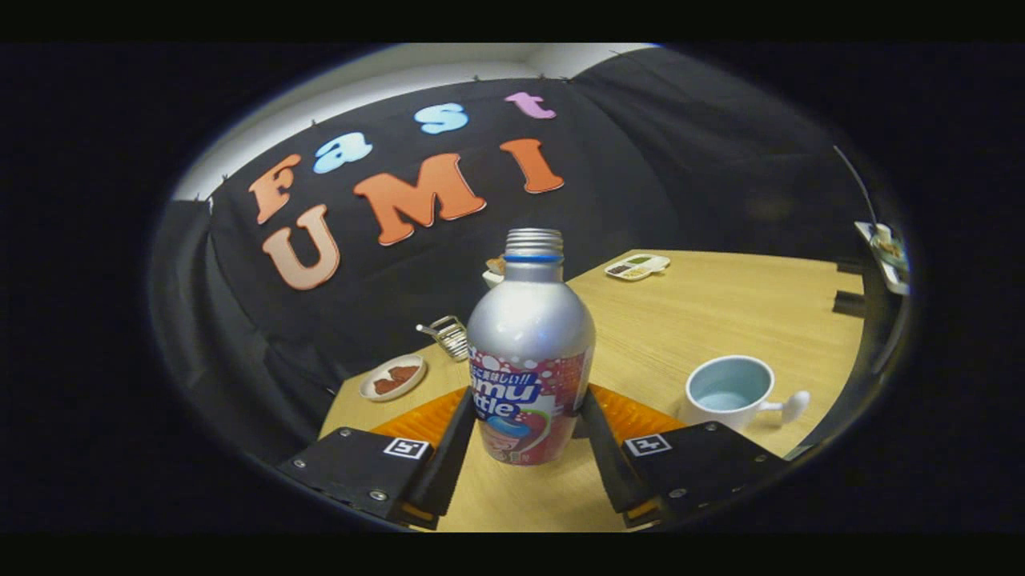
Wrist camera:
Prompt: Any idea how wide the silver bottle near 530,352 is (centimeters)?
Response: 5.6 centimeters

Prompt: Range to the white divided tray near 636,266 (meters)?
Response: 0.579 meters

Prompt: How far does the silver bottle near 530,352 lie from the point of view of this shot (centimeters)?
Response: 10.3 centimeters

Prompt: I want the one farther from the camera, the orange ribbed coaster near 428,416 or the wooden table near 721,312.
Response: the wooden table

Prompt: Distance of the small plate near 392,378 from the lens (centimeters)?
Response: 56.5 centimeters

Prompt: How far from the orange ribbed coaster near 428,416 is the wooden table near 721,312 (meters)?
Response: 0.407 meters

